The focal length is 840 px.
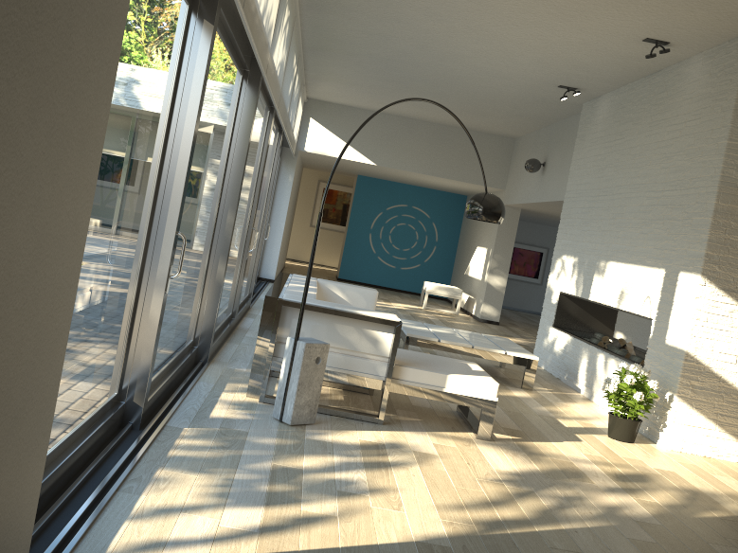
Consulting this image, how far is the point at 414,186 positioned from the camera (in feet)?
56.1

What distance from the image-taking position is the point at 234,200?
5.92 metres

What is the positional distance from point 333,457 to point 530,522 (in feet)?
3.30

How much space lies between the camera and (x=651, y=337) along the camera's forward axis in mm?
6753

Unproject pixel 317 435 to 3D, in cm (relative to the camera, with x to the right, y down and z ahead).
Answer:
(-28, 87, 464)

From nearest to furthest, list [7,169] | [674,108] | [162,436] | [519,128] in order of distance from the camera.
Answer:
[7,169]
[162,436]
[674,108]
[519,128]

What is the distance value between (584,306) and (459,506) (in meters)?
5.87

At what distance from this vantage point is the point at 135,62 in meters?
3.16

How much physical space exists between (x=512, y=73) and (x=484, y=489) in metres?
5.64

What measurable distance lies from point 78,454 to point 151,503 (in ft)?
1.28

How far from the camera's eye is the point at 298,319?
472 centimetres

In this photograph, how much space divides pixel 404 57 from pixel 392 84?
1.81m

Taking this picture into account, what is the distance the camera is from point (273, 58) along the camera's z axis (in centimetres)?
625

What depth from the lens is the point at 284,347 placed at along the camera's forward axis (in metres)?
5.21

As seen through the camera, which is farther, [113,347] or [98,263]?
[113,347]

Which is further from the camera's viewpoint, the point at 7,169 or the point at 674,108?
the point at 674,108

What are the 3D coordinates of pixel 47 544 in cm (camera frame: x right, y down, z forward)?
(-103, 86, 269)

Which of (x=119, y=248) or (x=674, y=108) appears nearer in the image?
(x=119, y=248)

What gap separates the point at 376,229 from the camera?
17.1 metres

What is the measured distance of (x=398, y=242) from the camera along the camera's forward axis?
17164 mm

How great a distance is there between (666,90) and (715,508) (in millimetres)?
3927

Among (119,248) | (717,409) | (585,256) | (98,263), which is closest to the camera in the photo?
(98,263)

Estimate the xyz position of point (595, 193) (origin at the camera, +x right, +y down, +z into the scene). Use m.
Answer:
(2.33, -0.86, 8.72)
